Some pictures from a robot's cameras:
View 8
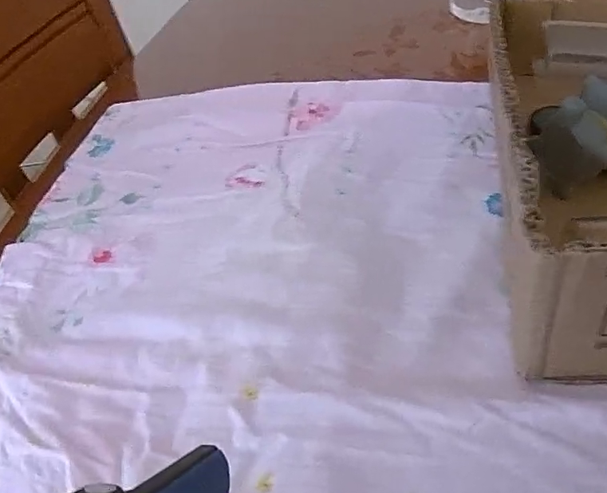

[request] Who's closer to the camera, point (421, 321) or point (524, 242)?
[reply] point (524, 242)
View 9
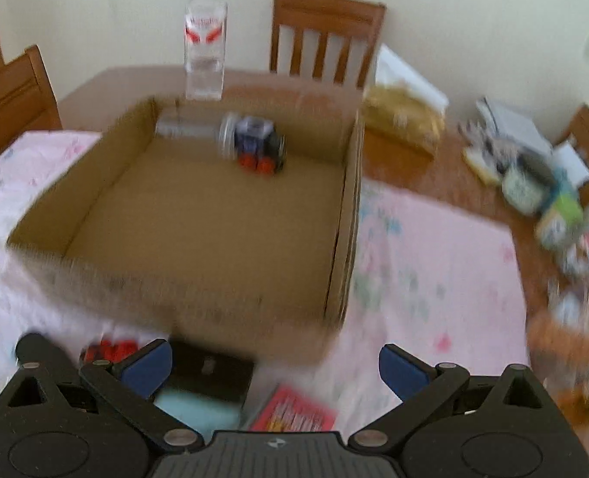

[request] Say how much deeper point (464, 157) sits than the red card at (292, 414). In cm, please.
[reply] 27.1 centimeters
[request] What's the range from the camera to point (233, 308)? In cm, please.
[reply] 16.4 centimeters
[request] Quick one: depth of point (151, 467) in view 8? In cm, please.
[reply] 22.3 centimeters
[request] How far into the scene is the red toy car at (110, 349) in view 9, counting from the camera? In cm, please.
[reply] 18.6 centimeters
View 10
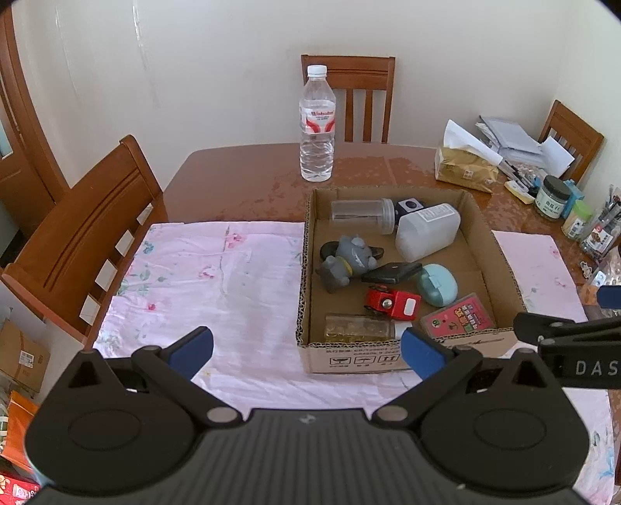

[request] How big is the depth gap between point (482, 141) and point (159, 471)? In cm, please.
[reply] 108.5 centimeters
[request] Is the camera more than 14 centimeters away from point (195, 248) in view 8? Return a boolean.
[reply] true
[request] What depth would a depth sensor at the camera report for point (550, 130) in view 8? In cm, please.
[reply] 25.9 centimeters
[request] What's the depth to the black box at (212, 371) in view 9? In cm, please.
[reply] 19.2 centimeters
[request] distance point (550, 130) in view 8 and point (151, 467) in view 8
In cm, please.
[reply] 23.1 centimeters
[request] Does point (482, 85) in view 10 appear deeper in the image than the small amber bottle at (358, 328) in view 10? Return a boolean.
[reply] true
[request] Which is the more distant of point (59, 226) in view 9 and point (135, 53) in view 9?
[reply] point (135, 53) in view 9
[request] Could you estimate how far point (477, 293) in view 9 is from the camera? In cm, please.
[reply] 28.9 centimeters
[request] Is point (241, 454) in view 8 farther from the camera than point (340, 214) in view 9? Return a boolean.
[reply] false
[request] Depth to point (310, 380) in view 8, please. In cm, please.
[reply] 24.1 centimeters
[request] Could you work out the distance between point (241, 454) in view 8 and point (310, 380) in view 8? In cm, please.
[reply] 4.2 centimeters
